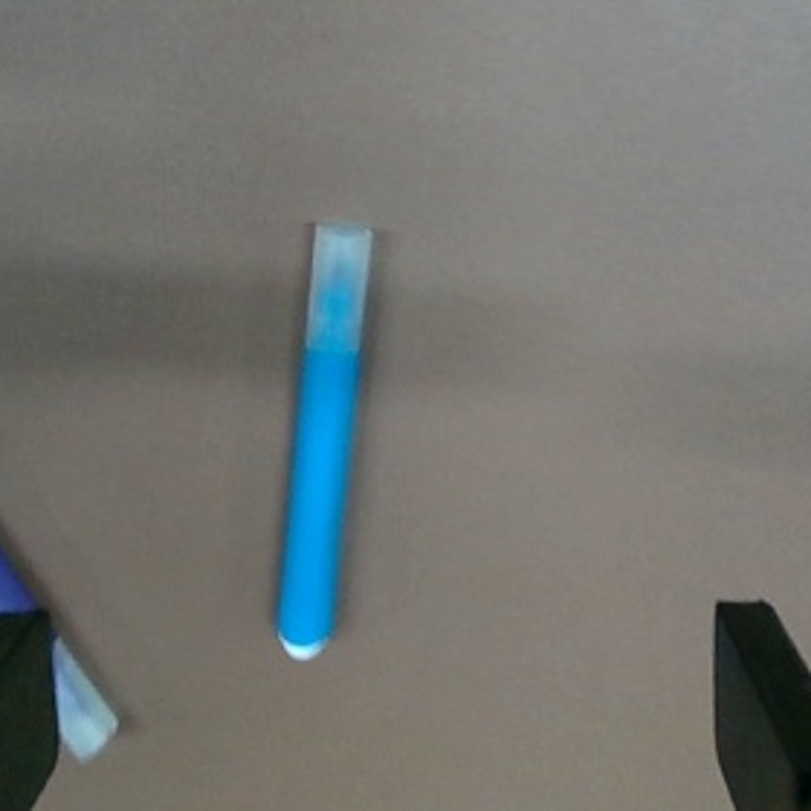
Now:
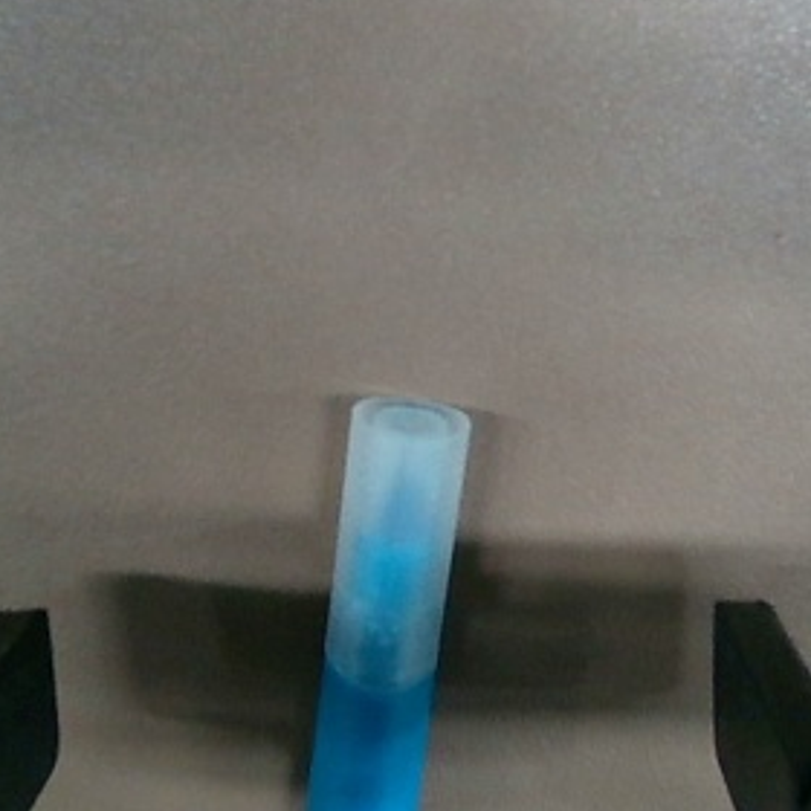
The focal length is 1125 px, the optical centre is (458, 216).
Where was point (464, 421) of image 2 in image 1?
[368, 232]
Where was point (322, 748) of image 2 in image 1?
[303, 390]
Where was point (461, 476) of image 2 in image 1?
[367, 258]
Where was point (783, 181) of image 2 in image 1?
[514, 116]
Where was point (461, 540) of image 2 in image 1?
[369, 291]
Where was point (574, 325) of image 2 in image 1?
[419, 186]
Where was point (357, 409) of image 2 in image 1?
[317, 227]
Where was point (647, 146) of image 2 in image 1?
[450, 101]
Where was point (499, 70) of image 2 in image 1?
[380, 66]
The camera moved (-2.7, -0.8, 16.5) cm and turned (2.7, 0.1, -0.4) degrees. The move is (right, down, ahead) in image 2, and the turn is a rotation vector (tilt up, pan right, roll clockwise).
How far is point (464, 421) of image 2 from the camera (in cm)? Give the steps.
Same point in image 1: (368, 232)
Lens distortion: small
Corrected for the turn = (368, 232) rotated by (-2.7, -0.1, 0.4) degrees = (366, 284)
Shift in y = 284 - 421 = -137 px
Pixels from centre = 284 - 216 = 68 px
Depth = (focal length * move down - pixels from centre * move ahead) / shift = (1125 * (-0.8) - 68 * 16.5) / (-137) = (-900 - 1122) / (-137) = -2022 / (-137) = 14.8 cm
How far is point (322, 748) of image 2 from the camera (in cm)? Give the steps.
Same point in image 1: (303, 390)
Lens distortion: small
Corrected for the turn = (303, 390) rotated by (-2.7, -0.1, 0.4) degrees = (298, 444)
Shift in y = 444 - 748 = -304 px
Pixels from centre = 444 - 216 = 228 px
Depth = (focal length * move down - pixels from centre * move ahead) / shift = (1125 * (-0.8) - 228 * 16.5) / (-304) = (-900 - 3762) / (-304) = -4662 / (-304) = 15.3 cm
